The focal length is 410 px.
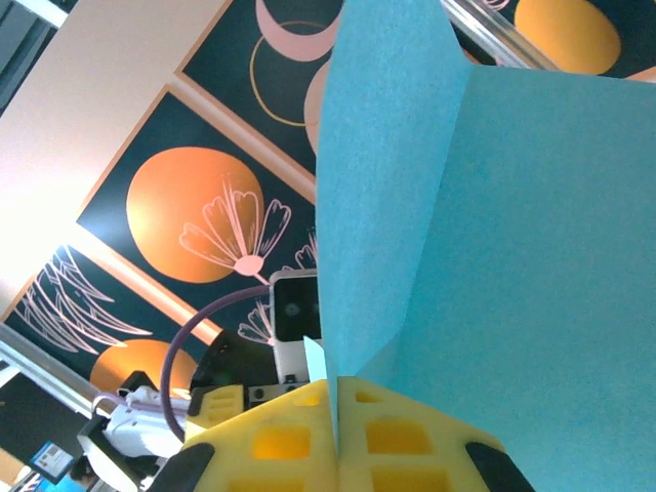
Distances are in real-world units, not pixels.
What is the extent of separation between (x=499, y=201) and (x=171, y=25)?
726 millimetres

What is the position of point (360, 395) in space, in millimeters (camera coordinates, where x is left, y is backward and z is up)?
(-7, -81, -29)

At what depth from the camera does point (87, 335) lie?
0.804 m

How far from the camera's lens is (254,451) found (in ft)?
0.223

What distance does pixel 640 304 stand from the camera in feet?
0.477

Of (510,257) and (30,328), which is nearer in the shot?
(510,257)

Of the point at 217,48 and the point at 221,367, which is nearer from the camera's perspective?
the point at 221,367

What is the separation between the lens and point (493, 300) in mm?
153

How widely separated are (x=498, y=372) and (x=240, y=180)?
0.658m

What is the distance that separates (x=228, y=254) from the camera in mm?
770

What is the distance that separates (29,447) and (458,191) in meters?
1.051

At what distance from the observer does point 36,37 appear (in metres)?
2.335

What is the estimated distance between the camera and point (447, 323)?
153mm

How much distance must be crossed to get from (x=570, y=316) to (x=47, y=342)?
94.4 centimetres

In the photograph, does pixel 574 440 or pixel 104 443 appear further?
pixel 104 443

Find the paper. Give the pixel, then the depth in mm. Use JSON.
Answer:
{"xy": [513, 236], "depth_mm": 156}

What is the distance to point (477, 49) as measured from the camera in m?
0.730

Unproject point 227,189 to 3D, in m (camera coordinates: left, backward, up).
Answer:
(0.185, -0.744, 0.113)
